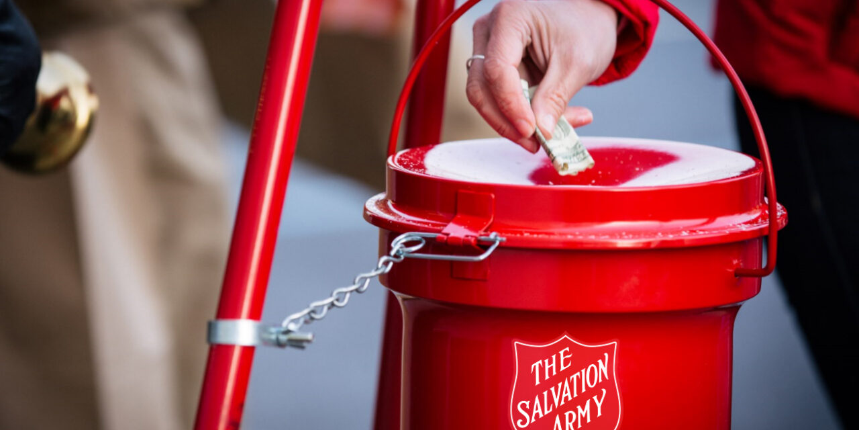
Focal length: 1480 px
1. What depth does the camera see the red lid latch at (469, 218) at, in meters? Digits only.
0.89
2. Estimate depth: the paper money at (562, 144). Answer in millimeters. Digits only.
952
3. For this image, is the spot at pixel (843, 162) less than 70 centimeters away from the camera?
no
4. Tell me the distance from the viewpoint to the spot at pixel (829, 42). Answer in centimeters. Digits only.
120
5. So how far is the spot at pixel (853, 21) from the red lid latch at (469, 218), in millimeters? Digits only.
448
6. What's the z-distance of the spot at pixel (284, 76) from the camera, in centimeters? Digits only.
91
